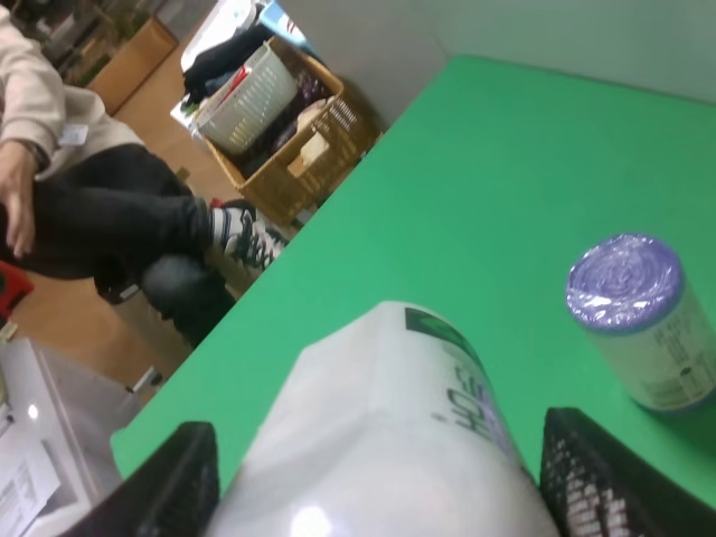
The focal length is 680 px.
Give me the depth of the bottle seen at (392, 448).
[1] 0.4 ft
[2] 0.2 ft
1
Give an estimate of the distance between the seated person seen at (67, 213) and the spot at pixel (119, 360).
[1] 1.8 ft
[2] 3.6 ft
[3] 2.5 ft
2
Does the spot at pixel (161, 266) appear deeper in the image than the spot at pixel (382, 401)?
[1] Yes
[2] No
1
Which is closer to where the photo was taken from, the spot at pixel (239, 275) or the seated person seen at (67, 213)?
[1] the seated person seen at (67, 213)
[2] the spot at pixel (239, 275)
1
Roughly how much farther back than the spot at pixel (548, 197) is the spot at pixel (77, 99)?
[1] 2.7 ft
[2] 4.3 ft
1
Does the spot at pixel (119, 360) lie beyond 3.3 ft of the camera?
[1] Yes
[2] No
1
